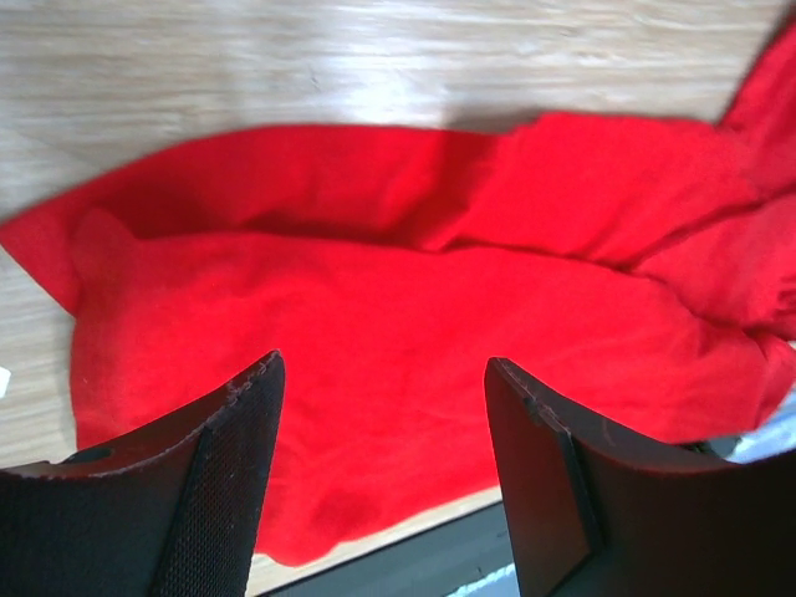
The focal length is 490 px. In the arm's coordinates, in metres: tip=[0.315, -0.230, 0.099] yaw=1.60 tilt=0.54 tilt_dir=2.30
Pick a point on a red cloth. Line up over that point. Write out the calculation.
Red cloth: at (592, 249)
Spot straight below the gripper: (322, 269)
Error right in the image ≈ 0.165 m
Error up in the image ≈ -0.027 m (measured parallel to the ground, though from here the point appears above the landing spot)
Image right, in the arm's axes = (cos(yaw), sin(yaw)) = (cos(1.60), sin(1.60)) = (-0.029, 1.000)
Image up, in the arm's axes = (-sin(yaw), cos(yaw)) = (-1.000, -0.029)
Move = error right × image right + error up × image up = 0.165 × (-0.029, 1.000) + (-0.027) × (-1.000, -0.029) = (0.022, 0.166) m
New position = tip + move = (0.315, -0.230) + (0.022, 0.166) = (0.337, -0.064) m
Distance to move = √(0.022² + 0.166²) = 0.167 m
Already lined up (within 0.02 m)? 0.167 ≥ 0.02, so no
